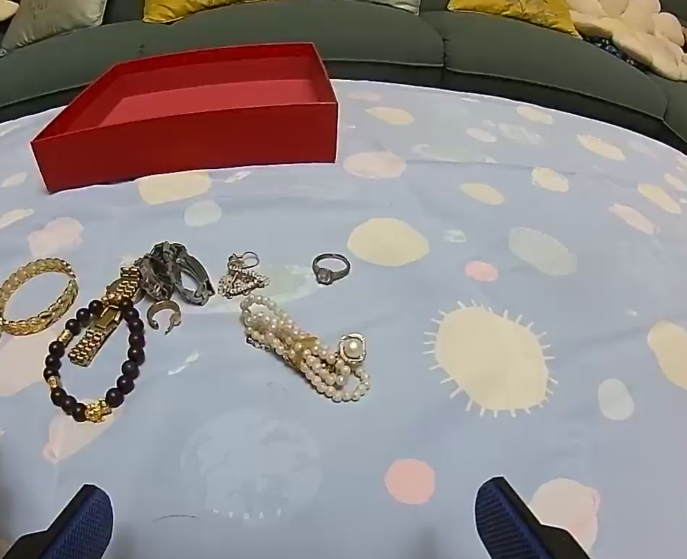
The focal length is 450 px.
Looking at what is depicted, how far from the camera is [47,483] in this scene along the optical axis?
5.40 inches

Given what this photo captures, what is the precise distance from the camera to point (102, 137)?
28.7 centimetres

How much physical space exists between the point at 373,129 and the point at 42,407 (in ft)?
1.123

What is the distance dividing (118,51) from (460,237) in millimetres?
1029

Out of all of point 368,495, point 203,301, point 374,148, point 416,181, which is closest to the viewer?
point 368,495

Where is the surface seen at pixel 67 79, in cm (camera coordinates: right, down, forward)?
(-65.6, -53.4, 88.1)

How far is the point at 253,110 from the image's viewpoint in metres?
0.297

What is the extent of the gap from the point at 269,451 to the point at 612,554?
0.488 ft

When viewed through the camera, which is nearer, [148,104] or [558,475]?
[558,475]

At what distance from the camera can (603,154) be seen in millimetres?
424

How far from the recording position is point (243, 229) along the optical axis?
26.9 centimetres

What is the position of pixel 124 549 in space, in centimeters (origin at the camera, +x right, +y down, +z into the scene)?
(-7.7, 9.4, 12.3)

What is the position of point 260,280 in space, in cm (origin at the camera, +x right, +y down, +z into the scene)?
(-4.3, 0.0, 23.0)

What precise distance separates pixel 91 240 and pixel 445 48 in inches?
37.59

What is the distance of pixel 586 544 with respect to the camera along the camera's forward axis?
0.134m

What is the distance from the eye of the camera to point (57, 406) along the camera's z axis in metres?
0.165

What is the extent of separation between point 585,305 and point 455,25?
1.025 m

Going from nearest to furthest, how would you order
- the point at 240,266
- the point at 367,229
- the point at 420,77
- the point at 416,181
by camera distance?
the point at 240,266 < the point at 367,229 < the point at 416,181 < the point at 420,77

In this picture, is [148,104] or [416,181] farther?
[148,104]

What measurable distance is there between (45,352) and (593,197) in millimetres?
412

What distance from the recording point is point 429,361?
19.8 cm

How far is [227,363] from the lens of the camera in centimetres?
19.1

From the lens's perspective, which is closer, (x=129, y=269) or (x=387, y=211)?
(x=129, y=269)
